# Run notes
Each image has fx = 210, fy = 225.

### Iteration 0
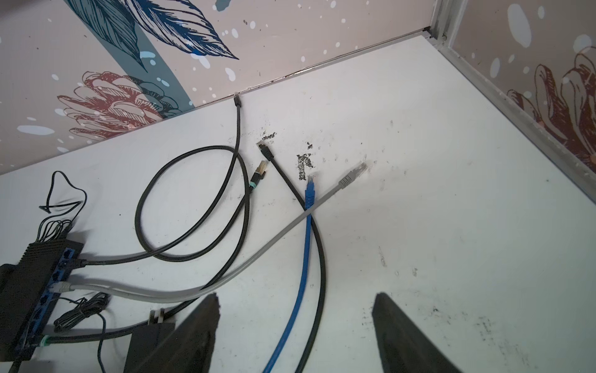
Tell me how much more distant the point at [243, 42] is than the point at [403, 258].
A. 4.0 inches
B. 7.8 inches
B
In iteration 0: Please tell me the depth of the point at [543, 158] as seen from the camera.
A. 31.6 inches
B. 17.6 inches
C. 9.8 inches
C

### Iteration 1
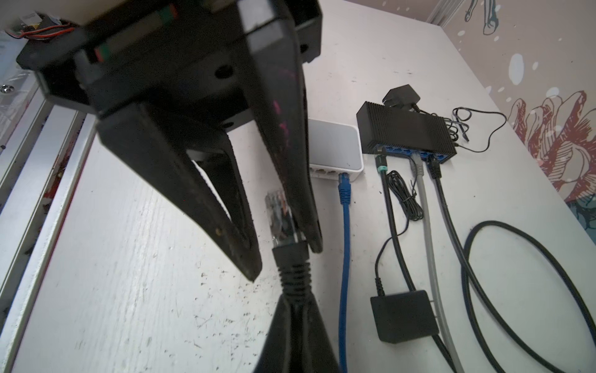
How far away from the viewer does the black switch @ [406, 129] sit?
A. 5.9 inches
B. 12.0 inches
B
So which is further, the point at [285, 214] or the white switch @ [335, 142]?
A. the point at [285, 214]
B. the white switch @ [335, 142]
B
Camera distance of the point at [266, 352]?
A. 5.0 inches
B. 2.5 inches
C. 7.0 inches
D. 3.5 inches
B
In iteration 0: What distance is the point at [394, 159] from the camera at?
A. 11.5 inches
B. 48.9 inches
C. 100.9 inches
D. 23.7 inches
A
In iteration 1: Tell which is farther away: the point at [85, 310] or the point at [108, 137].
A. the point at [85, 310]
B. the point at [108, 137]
A
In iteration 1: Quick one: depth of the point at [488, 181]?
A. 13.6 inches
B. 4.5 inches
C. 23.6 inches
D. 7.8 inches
A
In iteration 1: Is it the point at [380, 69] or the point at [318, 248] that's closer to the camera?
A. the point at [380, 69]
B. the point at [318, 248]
B
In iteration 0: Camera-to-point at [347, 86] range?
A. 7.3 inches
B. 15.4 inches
B
